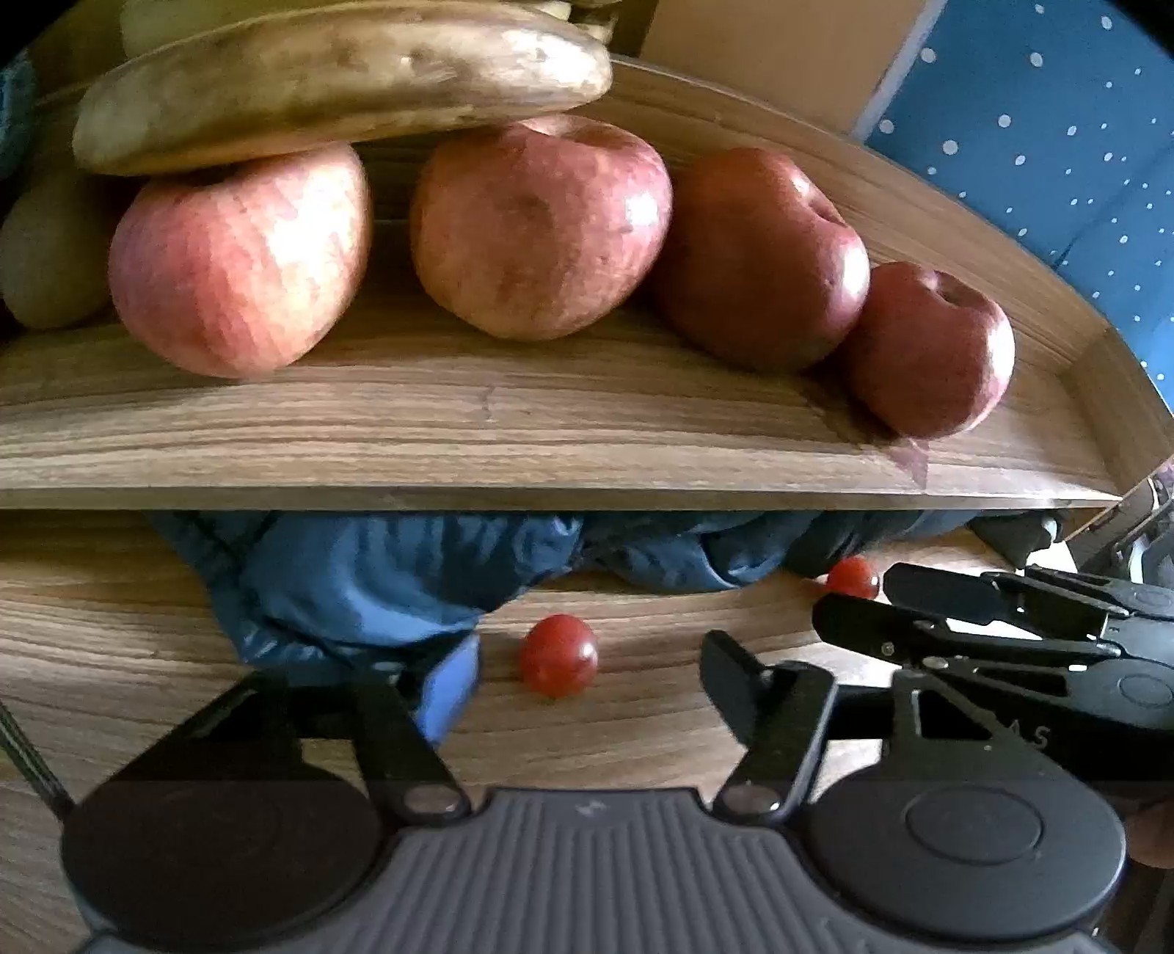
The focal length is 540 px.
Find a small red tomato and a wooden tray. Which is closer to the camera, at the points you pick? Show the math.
Small red tomato: pixel (560, 650), depth ≈ 15.5 cm
Wooden tray: pixel (409, 409), depth ≈ 12.3 cm
Depths: 12.3 < 15.5
Closer: wooden tray
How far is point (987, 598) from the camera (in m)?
0.163
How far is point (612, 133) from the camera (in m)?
0.113
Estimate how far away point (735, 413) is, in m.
0.152
